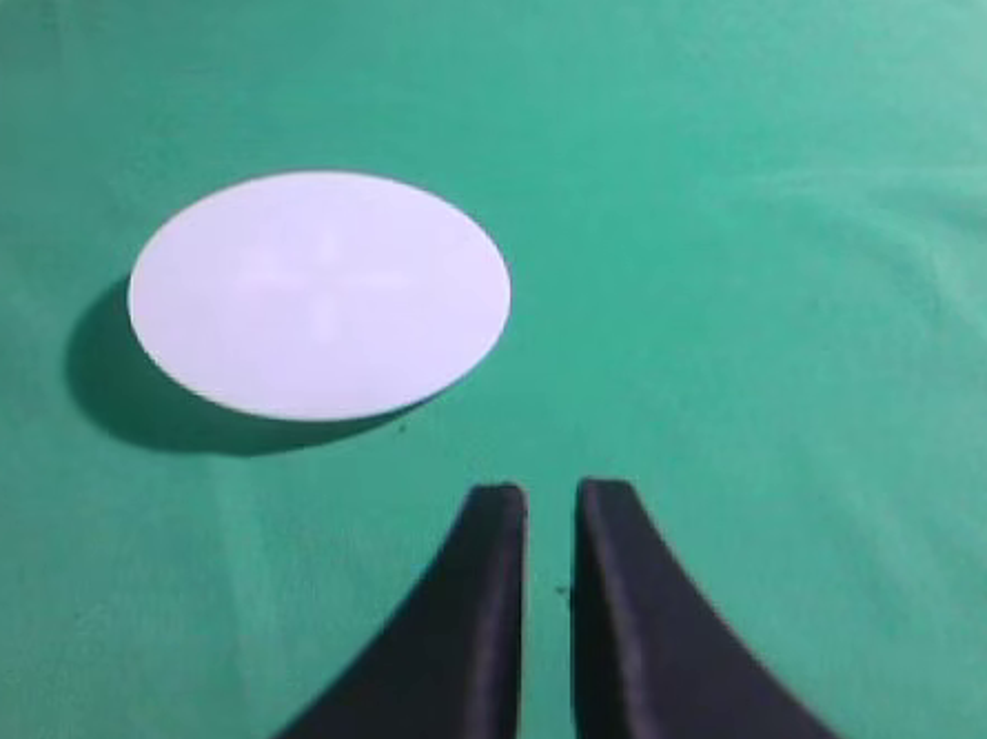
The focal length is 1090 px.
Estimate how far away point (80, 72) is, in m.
0.493
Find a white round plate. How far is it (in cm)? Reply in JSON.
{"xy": [309, 294], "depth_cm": 35.0}
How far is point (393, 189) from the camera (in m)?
0.392
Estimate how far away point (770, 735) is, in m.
0.072
